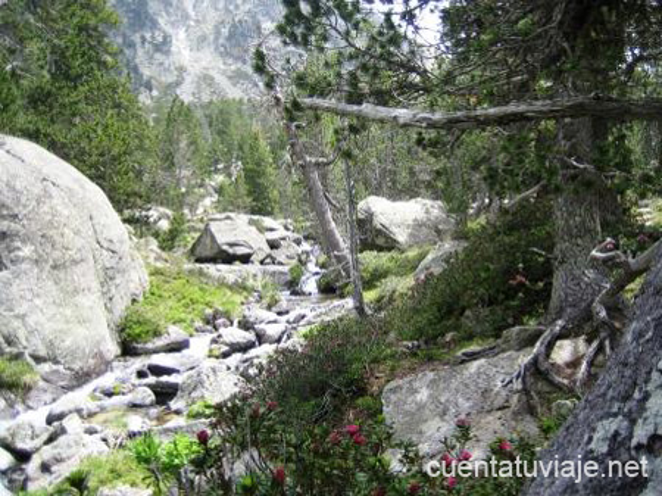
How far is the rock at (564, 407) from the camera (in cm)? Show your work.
Endpoints: (551, 406), (575, 406)
Physical size ≈ 18.1 cm
Size in the image = 575 − 551 = 24 px
Focal length ≈ 590 px
Depth = focal length × physical size / size in the image = 590 × 18.1 / 24 = 445.0 cm
